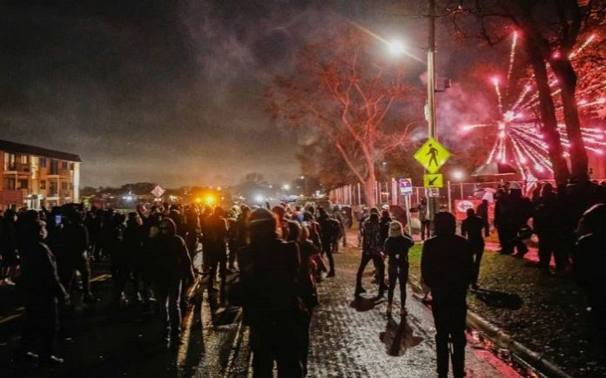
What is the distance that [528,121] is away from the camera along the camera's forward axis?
29.4m

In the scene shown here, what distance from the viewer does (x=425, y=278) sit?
5.43 m

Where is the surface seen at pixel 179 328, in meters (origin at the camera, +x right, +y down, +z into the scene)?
(-1.91, 2.17, 7.08)

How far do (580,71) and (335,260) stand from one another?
12802 millimetres

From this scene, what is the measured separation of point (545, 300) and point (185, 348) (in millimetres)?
6460

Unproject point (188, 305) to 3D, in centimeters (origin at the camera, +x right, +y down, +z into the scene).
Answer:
(-240, 243, 954)

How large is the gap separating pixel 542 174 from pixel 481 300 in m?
32.1

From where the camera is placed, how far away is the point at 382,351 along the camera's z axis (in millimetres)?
6453

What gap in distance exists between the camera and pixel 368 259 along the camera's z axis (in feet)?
33.4

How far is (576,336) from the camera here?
654cm

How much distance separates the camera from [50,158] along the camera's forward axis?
59531 millimetres

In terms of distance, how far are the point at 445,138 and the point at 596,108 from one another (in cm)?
2243

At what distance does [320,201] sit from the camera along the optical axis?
32250 mm

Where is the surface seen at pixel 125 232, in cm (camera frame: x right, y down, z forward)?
(-371, 92, 955)

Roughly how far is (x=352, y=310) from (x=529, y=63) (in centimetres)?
1237

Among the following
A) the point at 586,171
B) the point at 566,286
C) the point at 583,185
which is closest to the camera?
the point at 566,286

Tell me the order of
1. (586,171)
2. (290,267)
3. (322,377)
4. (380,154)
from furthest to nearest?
1. (380,154)
2. (586,171)
3. (322,377)
4. (290,267)

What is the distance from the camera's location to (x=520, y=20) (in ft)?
47.0

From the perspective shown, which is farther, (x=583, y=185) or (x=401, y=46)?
(x=401, y=46)

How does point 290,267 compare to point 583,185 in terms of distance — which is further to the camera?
point 583,185

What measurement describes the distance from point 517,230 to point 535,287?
13.4 ft

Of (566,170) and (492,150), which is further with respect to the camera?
(492,150)

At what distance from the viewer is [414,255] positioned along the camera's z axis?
16.5 m
